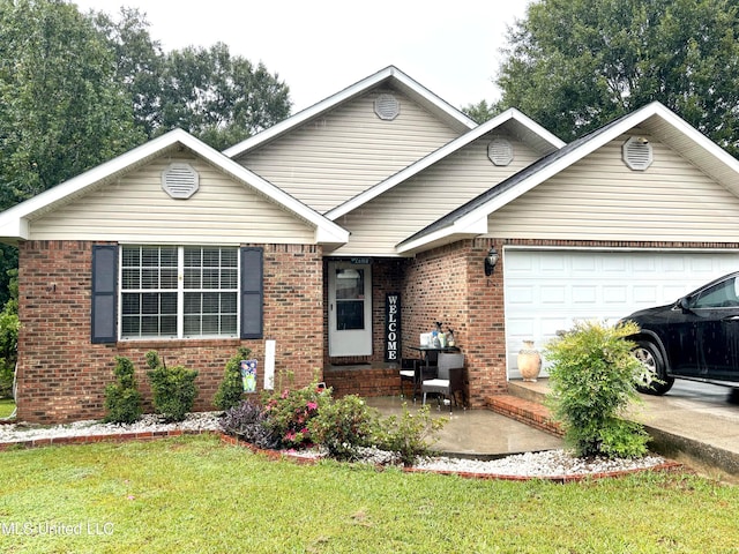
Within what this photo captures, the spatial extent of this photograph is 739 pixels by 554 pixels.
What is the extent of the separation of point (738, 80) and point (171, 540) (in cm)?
2653

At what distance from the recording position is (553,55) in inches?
992

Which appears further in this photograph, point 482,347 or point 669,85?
point 669,85

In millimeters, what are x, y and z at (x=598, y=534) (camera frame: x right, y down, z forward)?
(1698, 1912, 4051)

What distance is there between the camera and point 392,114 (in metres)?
13.5

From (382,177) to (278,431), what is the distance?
785cm

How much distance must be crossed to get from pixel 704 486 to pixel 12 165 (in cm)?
2414

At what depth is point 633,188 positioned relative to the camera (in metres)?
9.90

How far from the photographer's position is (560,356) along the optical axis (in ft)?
19.7

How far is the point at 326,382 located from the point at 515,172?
21.1 feet

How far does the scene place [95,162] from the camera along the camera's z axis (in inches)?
928

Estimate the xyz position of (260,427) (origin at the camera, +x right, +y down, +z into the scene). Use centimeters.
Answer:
(-139, 191, 695)

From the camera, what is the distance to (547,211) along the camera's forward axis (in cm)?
957

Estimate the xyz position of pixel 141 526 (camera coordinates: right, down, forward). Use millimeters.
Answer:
(-1777, 1948, 4262)

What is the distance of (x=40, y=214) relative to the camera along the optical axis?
27.2 feet

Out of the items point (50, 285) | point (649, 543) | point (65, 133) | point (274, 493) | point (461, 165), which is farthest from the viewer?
point (65, 133)

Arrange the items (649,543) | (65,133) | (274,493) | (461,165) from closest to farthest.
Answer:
(649,543)
(274,493)
(461,165)
(65,133)

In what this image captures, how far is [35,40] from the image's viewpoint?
855 inches

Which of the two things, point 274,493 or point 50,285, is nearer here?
point 274,493

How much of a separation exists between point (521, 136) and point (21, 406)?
438 inches

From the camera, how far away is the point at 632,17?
25.0 m

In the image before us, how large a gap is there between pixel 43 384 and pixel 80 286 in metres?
1.56
